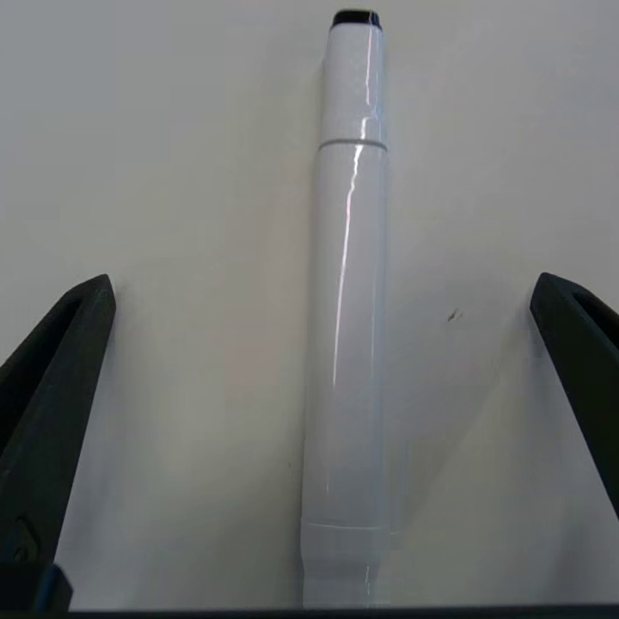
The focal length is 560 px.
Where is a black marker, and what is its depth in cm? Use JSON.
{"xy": [347, 343], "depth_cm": 11.8}
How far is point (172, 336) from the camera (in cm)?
12.9
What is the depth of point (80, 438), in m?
0.10
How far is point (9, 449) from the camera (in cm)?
7.4
